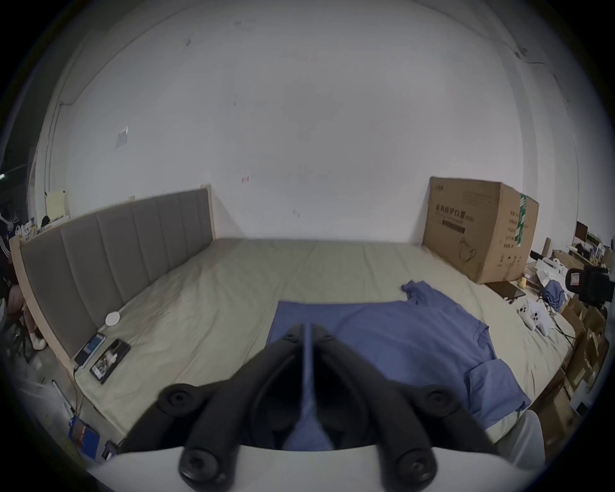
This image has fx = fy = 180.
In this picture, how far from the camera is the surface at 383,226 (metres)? 1.157m
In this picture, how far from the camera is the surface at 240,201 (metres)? 1.128m
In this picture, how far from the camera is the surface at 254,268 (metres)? 0.765m
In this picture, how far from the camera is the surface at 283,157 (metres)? 1.029m
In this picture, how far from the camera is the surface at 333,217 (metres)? 1.148m
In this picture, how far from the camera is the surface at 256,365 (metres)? 0.065m
